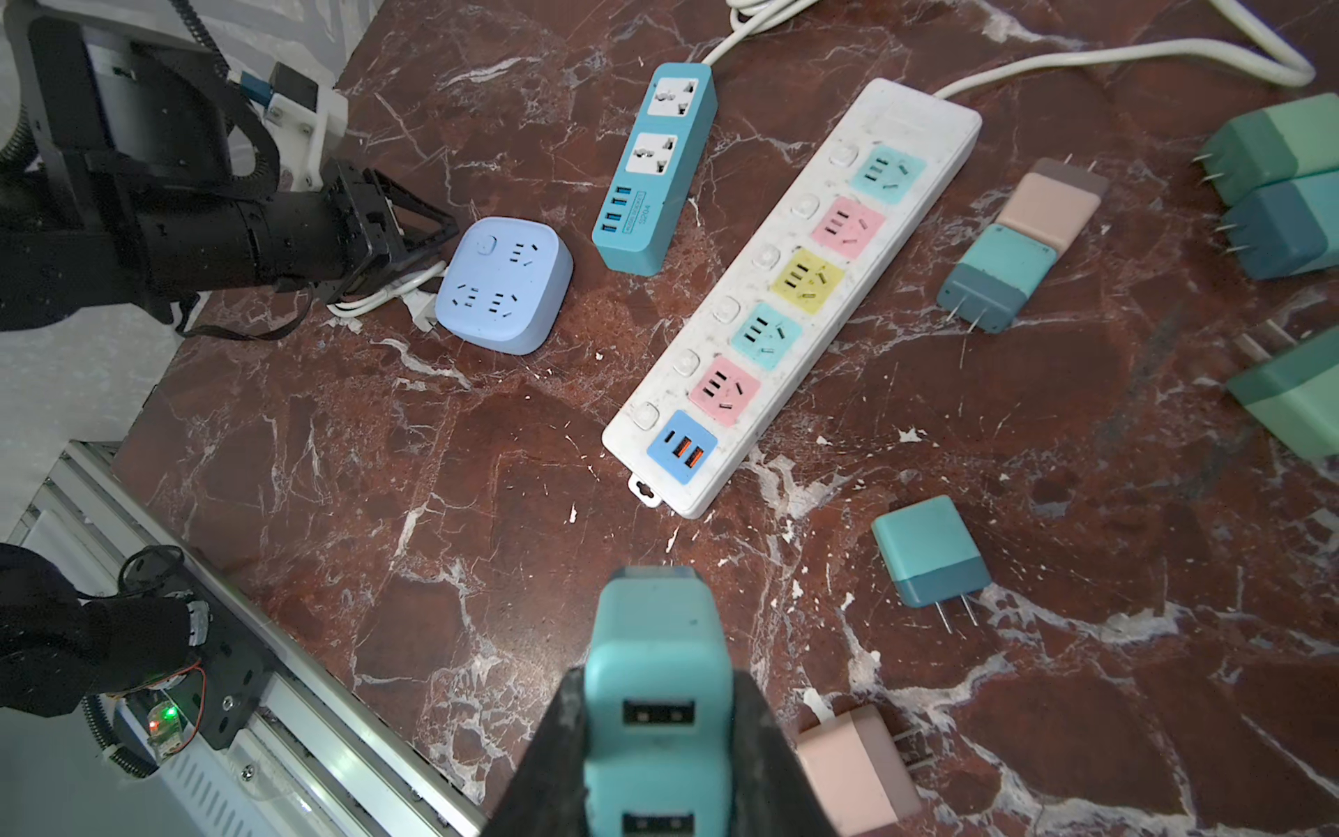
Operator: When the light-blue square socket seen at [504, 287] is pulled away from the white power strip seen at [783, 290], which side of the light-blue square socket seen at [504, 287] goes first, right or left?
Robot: Left
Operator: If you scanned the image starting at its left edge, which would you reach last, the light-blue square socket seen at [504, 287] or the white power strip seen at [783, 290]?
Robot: The white power strip
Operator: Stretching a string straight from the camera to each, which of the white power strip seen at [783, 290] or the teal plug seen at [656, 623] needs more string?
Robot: The white power strip
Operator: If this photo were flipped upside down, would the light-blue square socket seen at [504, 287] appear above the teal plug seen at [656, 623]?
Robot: No
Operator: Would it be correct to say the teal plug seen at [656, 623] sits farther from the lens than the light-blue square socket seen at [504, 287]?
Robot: No
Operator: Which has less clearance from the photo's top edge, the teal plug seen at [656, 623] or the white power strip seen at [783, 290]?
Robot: The white power strip
